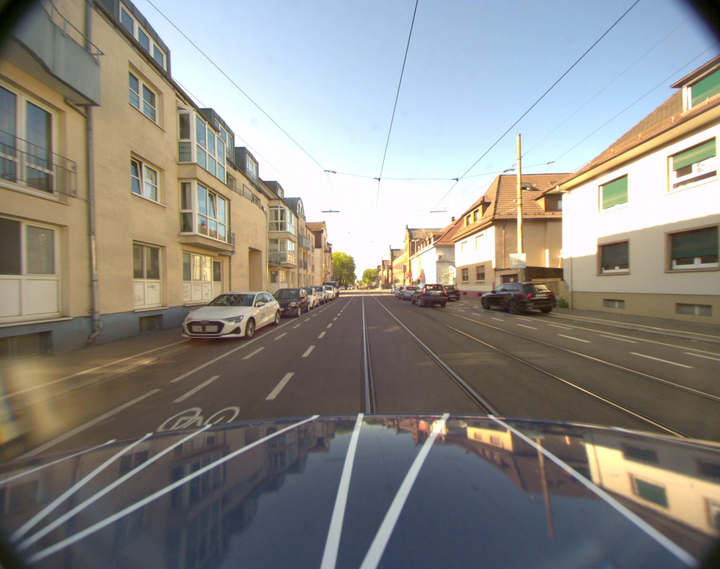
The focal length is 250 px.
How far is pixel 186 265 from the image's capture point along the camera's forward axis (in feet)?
33.7

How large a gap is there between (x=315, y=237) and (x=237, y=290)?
24.0m

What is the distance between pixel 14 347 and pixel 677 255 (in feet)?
63.1

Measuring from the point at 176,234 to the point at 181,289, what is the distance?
210 cm

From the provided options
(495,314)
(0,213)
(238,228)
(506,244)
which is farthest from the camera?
(506,244)

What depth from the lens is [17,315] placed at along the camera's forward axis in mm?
5278

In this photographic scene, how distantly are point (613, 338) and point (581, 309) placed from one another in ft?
21.9

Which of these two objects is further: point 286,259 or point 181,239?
point 286,259

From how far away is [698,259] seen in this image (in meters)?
8.59

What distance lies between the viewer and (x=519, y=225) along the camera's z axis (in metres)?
17.5

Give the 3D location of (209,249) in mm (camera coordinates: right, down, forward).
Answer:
(-6294, -1583, 10497)

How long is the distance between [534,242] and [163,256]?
25204mm

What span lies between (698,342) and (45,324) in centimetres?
1641

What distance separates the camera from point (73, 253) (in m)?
6.14

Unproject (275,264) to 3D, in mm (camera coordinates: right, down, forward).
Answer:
(-6924, -1794, 20284)

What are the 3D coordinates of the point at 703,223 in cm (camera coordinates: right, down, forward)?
(1128, -211, 834)

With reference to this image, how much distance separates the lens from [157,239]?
340 inches

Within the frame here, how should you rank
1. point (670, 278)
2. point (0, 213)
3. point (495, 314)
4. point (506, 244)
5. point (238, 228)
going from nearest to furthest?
point (0, 213)
point (670, 278)
point (495, 314)
point (238, 228)
point (506, 244)

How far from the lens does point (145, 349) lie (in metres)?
6.87

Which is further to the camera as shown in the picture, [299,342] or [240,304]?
[240,304]

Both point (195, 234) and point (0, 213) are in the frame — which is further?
point (195, 234)

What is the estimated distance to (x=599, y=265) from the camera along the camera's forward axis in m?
12.1

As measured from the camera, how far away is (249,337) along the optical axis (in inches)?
301
